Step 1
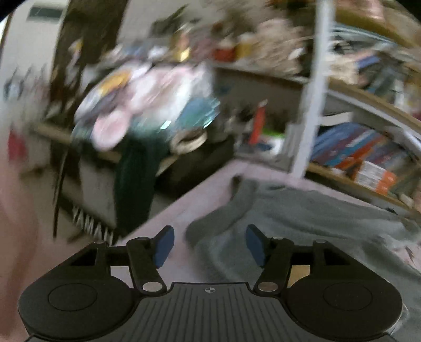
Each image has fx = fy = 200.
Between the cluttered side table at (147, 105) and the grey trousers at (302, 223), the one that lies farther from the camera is the cluttered side table.
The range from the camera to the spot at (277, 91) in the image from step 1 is 75 cm.
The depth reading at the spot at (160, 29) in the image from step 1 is 78 cm.
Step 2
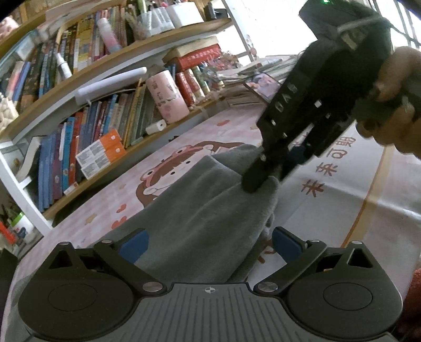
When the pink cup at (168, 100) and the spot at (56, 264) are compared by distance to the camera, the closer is the spot at (56, 264).
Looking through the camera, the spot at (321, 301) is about 5 cm away.
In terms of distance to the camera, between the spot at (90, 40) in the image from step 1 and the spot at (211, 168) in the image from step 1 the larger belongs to the spot at (90, 40) in the image from step 1.
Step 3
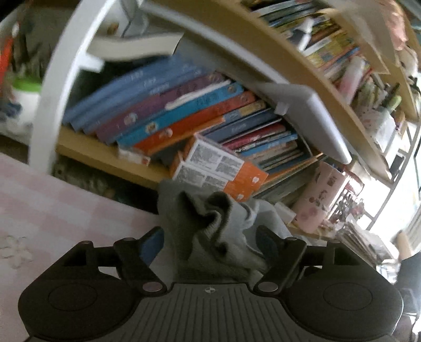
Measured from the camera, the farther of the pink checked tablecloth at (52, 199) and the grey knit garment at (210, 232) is the pink checked tablecloth.
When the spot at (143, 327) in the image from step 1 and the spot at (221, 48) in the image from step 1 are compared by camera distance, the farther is the spot at (221, 48) in the image from step 1.
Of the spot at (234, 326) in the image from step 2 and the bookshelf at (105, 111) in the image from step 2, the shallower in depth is the spot at (234, 326) in the image from step 2.
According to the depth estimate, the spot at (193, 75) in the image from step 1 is 44 cm from the camera.
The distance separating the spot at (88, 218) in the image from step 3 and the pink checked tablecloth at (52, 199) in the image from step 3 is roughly 5 cm.
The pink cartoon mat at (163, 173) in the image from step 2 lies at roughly 38 cm from the camera.
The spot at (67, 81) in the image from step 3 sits 17 cm from the camera.
